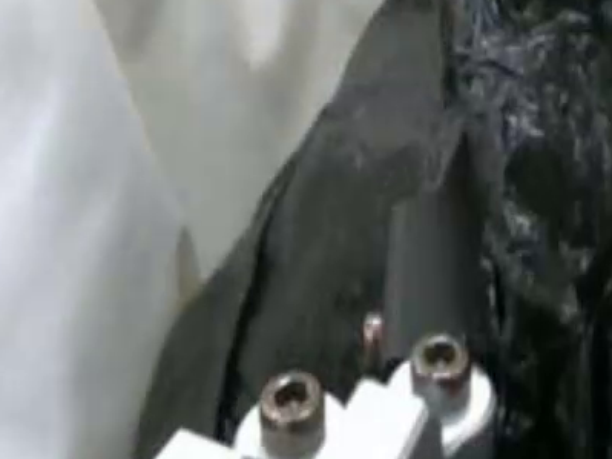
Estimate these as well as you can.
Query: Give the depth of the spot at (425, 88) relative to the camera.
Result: 4.7 inches
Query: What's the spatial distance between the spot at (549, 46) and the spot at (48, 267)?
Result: 4.8 inches
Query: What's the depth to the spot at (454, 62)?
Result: 4.3 inches
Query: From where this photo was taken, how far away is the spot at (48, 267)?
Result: 7.1 inches
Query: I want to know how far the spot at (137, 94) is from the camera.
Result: 7.8 inches
